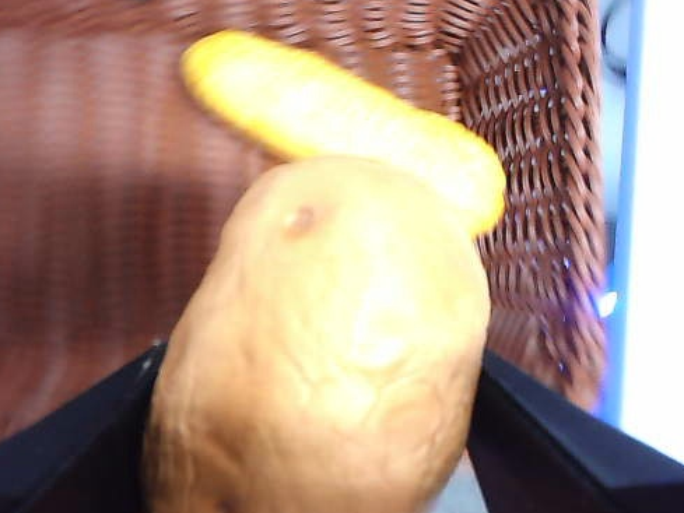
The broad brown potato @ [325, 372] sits 8.7 cm from the camera.
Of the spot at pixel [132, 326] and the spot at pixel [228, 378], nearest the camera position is the spot at pixel [228, 378].
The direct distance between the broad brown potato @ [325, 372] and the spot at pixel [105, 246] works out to 18.7 cm.
